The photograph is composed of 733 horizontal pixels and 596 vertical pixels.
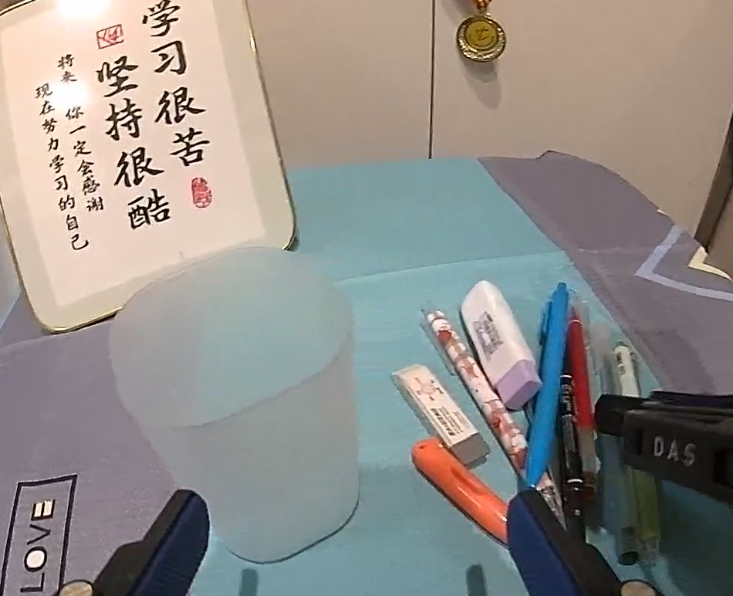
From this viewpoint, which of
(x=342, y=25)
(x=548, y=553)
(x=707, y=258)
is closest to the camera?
(x=548, y=553)

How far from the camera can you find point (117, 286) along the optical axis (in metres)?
0.278

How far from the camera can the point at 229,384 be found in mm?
155

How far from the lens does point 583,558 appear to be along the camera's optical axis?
0.237 ft

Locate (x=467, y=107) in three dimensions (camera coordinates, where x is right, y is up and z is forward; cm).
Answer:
(13.4, 26.2, 59.9)

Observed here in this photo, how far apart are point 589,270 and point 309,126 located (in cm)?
42.2

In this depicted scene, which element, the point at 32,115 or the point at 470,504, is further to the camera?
the point at 32,115

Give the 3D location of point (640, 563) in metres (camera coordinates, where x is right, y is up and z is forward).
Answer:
(0.115, -0.105, 0.149)

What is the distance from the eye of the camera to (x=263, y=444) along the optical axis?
11.8 cm

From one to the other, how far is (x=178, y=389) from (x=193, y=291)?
0.033m

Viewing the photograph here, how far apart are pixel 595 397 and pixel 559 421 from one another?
0.033 meters

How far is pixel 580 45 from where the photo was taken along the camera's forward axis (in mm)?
540

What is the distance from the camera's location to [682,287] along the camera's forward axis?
0.296 metres

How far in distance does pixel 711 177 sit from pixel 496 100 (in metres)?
0.452

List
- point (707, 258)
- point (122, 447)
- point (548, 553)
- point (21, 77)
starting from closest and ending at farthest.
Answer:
point (548, 553) → point (122, 447) → point (21, 77) → point (707, 258)

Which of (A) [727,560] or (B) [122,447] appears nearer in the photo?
(A) [727,560]

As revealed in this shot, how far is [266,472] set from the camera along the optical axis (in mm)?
127

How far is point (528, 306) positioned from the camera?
0.909ft

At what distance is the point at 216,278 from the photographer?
153 millimetres

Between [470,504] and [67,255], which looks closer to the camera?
[470,504]

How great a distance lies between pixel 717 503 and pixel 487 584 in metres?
0.125

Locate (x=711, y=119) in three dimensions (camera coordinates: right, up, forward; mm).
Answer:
(572, 330, 603)

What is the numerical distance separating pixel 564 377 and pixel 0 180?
1.171 feet
